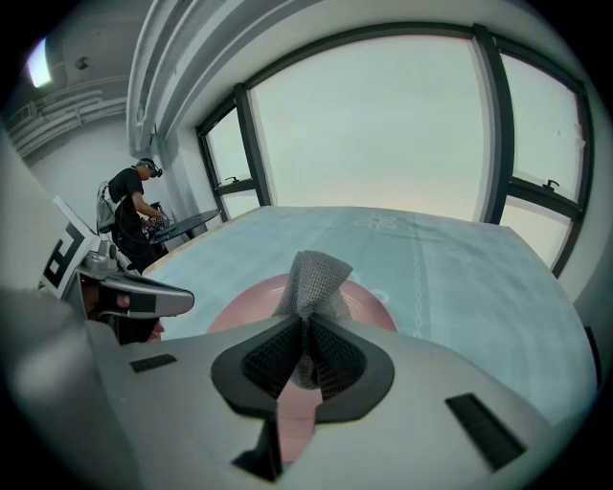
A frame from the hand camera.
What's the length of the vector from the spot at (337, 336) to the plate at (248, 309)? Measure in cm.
20.0
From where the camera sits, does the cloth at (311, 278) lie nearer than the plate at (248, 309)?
Yes
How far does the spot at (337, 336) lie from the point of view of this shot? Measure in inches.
2.8
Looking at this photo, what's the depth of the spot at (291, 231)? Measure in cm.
50.5
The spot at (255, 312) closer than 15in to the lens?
Yes
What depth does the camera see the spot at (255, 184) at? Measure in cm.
124.0
